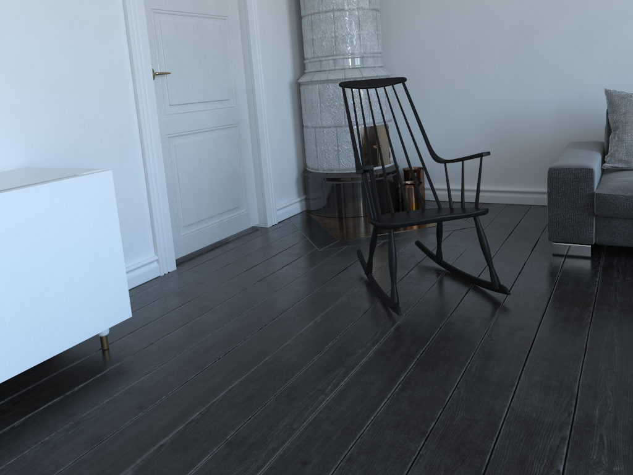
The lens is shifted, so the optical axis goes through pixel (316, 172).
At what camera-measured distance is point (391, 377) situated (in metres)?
1.85

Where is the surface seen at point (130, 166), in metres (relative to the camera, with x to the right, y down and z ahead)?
(-1.00, -0.03, 2.91)

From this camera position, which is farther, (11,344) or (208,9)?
(208,9)

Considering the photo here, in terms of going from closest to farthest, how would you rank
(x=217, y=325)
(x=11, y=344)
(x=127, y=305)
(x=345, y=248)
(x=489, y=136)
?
(x=11, y=344), (x=127, y=305), (x=217, y=325), (x=345, y=248), (x=489, y=136)

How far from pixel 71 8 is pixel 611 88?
3.32 m

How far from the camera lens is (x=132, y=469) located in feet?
4.89

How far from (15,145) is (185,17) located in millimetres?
1362

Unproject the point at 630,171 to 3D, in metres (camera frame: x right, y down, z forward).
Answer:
(1.75, -0.01, 3.02)

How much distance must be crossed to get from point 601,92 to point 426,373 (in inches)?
106

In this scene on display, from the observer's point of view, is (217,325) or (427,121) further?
(427,121)

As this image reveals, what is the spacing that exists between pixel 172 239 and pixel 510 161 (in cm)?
250

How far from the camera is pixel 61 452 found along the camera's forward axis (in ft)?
5.21

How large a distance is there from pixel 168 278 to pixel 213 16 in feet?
5.53

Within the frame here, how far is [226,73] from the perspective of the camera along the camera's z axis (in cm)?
365

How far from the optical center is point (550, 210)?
9.42ft

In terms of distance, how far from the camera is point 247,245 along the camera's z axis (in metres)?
3.55

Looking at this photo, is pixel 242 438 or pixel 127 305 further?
pixel 127 305

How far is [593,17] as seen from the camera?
362 centimetres

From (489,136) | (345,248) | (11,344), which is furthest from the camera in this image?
(489,136)

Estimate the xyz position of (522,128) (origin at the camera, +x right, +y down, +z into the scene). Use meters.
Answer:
(1.50, -0.32, 3.97)

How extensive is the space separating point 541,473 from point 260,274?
184 cm

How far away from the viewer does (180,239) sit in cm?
331

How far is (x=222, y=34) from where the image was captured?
11.9 feet
